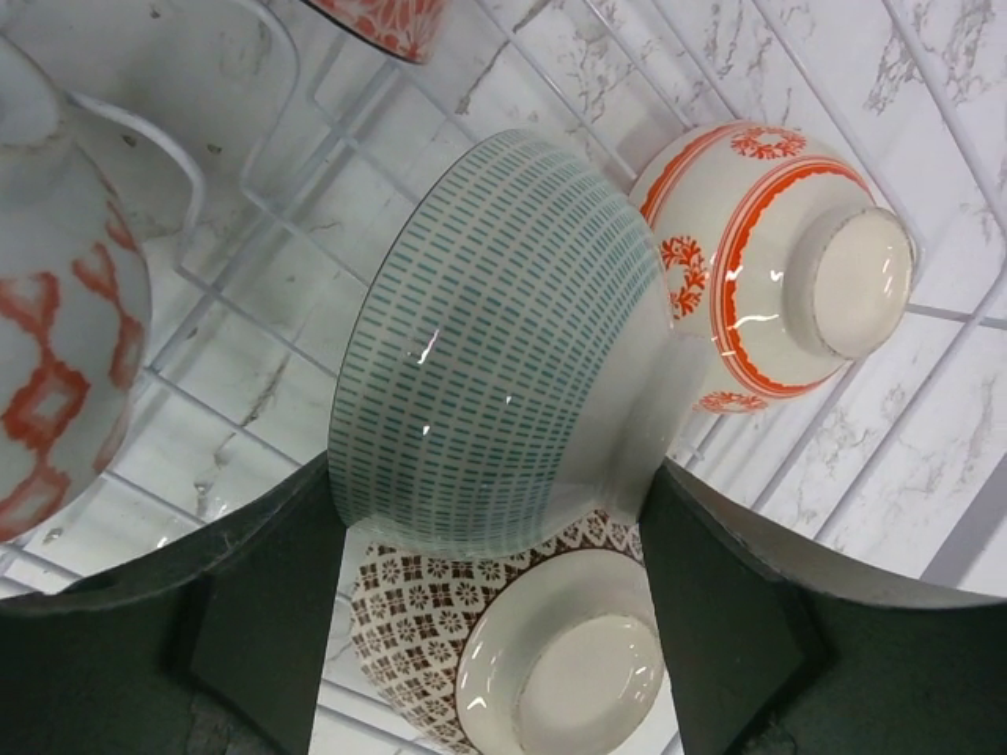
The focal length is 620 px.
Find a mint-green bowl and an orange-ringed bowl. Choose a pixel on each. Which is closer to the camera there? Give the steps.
Mint-green bowl: pixel (505, 362), depth: about 11.5 cm
Orange-ringed bowl: pixel (756, 268), depth: about 19.3 cm
Comparison: 11.5 < 19.3
Answer: mint-green bowl
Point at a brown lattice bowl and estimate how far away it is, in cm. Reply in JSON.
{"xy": [416, 631], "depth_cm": 18.4}
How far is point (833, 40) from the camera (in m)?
0.27
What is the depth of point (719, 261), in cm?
19.5
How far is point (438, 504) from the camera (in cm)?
12.2
